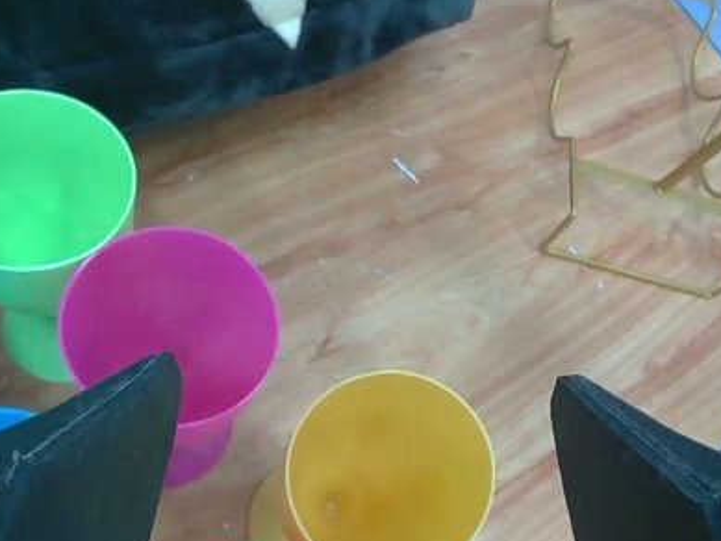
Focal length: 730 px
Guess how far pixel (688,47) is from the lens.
27.4 in
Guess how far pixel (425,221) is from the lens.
20.9 in
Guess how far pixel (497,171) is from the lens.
22.4 in
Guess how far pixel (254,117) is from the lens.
20.9 in
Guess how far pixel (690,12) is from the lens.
28.7 in
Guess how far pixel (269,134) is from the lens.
20.8 in
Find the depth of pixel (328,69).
16.3 in
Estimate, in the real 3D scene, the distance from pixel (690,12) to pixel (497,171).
13.1 in
